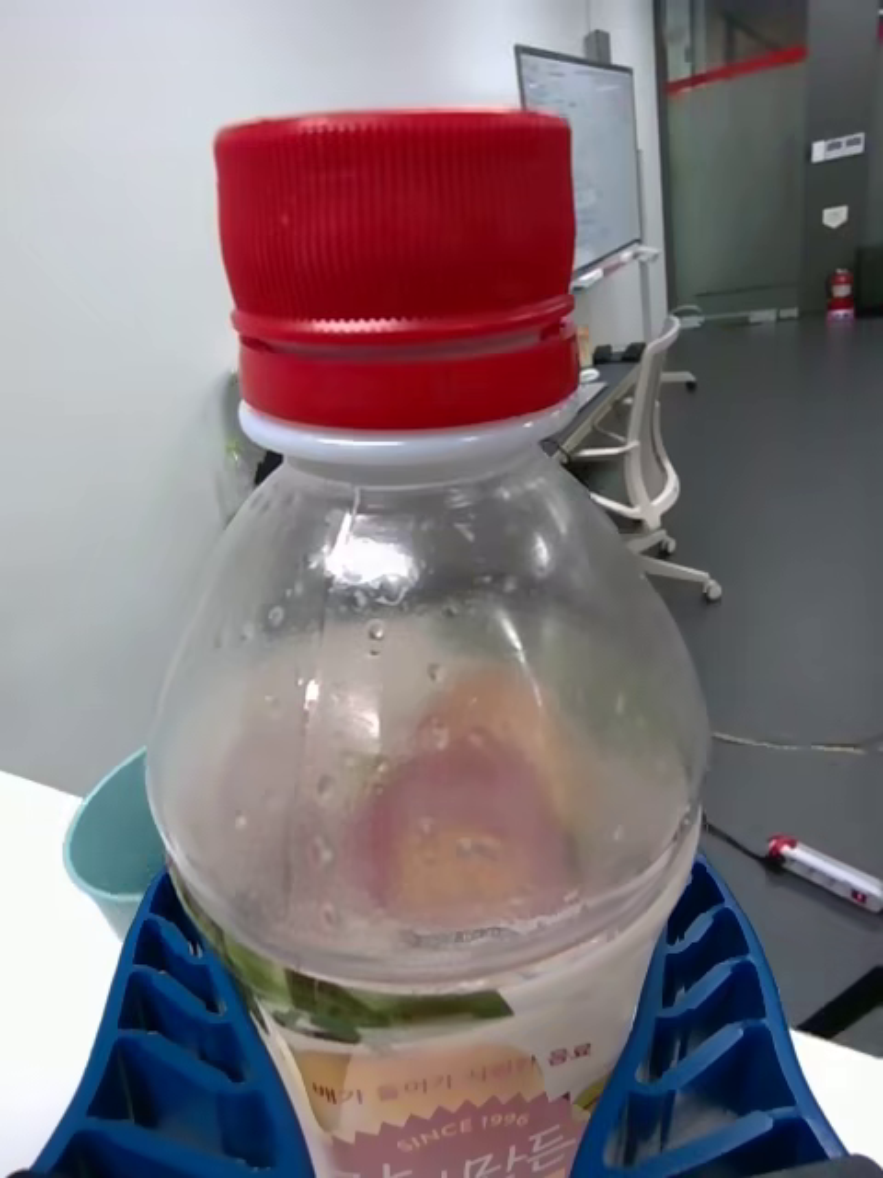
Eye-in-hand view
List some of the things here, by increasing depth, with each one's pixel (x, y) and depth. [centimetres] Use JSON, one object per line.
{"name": "teal cup", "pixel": [113, 853], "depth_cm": 50.6}
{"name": "white office chair", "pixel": [650, 477], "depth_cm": 230.5}
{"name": "black desk", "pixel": [615, 383], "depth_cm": 247.5}
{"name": "whiteboard", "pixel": [596, 102], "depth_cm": 352.3}
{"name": "red fire extinguisher", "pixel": [841, 300], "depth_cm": 568.9}
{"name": "white office chair", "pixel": [694, 313], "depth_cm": 627.6}

